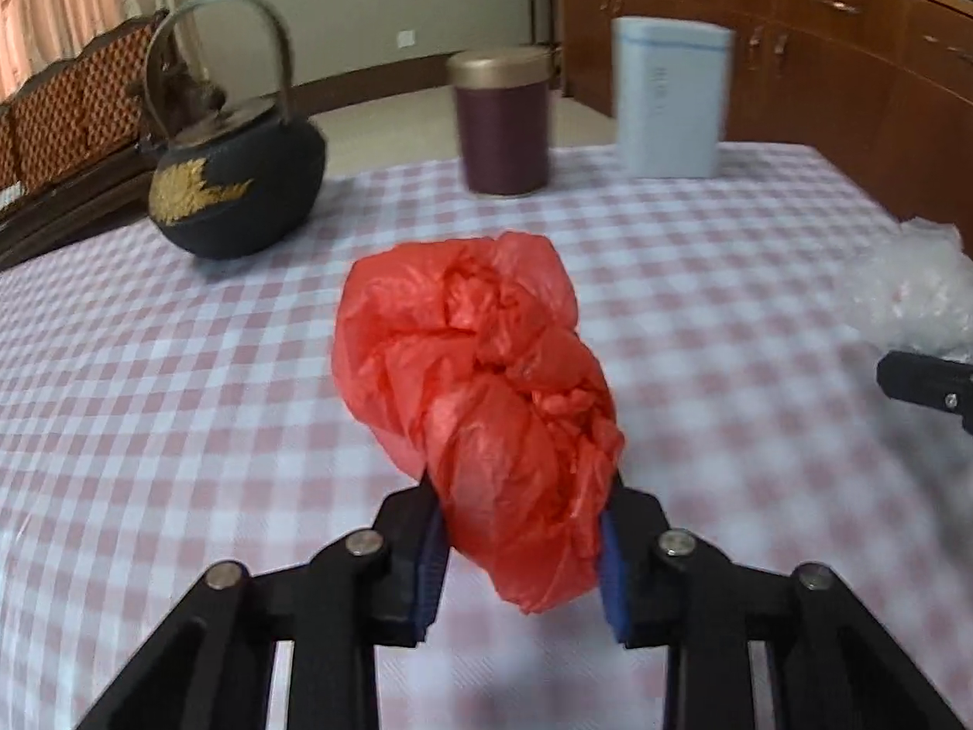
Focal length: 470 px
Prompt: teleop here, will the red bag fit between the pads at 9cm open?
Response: yes

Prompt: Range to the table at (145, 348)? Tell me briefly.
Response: It's about 23.8cm away.

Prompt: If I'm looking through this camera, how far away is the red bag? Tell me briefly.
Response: Looks like 10.0cm.

